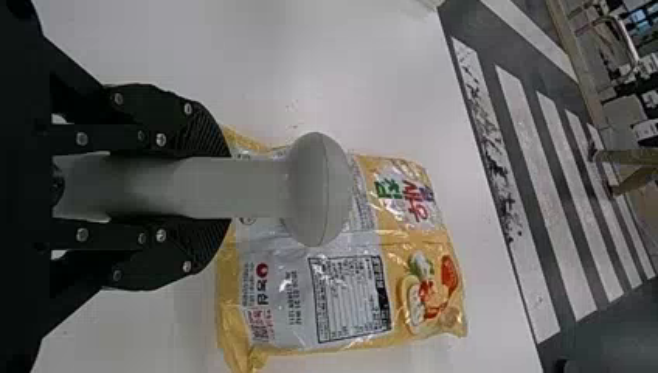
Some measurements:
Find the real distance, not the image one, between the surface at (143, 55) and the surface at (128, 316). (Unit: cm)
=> 20.2 cm
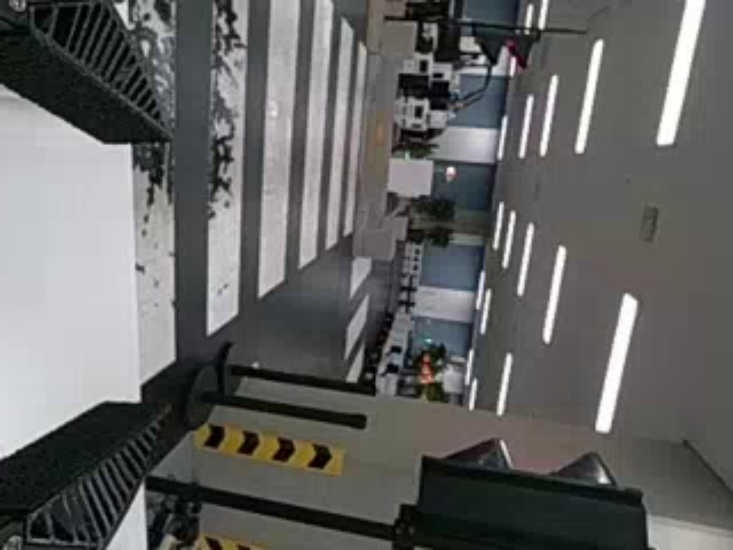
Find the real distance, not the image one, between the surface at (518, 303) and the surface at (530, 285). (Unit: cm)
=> 82.1 cm
